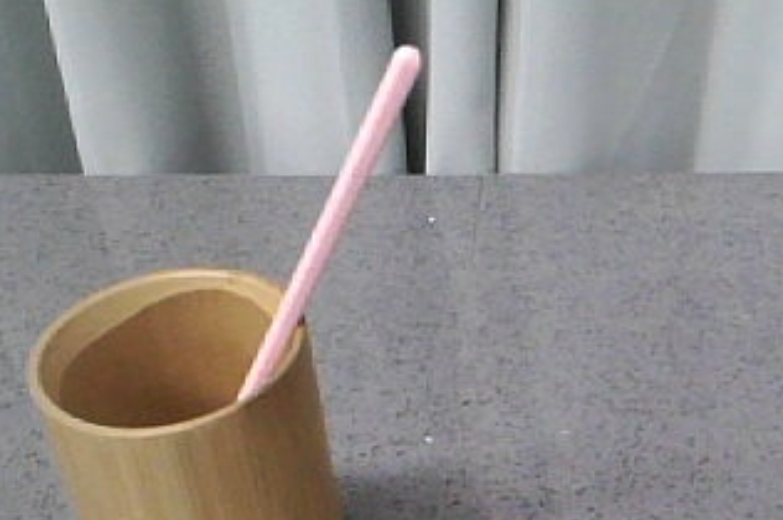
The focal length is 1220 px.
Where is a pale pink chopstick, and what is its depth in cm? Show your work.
Location: (402, 73)
Edge pixels: (247, 398), (412, 49)
Span in pixels = sqrt((412 - 247)**2 + (398 - 49)**2) = 386 px
Physical span ~ 11.0 cm
Depth = focal length * physical span / span in pixels = 1220 * 11.0 / 386 = 34.8 cm
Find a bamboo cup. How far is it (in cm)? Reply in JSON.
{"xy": [204, 494], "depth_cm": 34.8}
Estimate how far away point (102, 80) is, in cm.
67.9
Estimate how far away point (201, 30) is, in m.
0.697
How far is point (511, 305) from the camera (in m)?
0.606
